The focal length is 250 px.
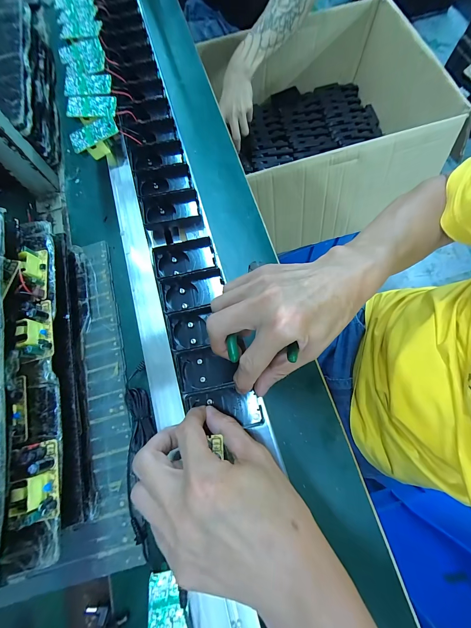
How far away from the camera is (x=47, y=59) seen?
0.472 m

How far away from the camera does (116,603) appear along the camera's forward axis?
0.849 ft

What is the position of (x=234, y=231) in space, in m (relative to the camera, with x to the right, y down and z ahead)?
(-0.001, -0.127, 0.388)

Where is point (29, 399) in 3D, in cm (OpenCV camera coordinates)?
(-20.9, 8.6, 25.3)

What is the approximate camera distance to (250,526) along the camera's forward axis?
150mm

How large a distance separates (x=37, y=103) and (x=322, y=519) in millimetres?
713

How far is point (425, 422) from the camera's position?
12.64 inches

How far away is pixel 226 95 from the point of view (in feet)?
1.925

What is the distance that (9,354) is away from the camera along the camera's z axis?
240 mm

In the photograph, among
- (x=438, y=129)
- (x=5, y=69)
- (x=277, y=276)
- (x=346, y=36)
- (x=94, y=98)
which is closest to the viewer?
(x=277, y=276)

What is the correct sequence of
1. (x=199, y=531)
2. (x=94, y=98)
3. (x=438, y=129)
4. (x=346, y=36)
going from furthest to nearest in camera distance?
1. (x=346, y=36)
2. (x=438, y=129)
3. (x=94, y=98)
4. (x=199, y=531)

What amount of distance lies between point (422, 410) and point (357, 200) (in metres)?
0.447

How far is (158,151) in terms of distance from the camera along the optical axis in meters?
0.343

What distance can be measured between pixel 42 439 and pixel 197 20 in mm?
1074

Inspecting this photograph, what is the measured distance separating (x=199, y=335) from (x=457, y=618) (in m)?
0.468

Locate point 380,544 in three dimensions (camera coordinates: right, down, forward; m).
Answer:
(0.157, 0.250, 0.270)

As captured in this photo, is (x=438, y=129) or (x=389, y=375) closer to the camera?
(x=389, y=375)

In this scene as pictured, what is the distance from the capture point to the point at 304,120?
689mm

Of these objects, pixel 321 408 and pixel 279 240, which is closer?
pixel 321 408

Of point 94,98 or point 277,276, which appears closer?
point 277,276

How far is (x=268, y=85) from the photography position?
2.223ft

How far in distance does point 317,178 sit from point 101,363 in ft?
1.639

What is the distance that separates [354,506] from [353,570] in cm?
6.0
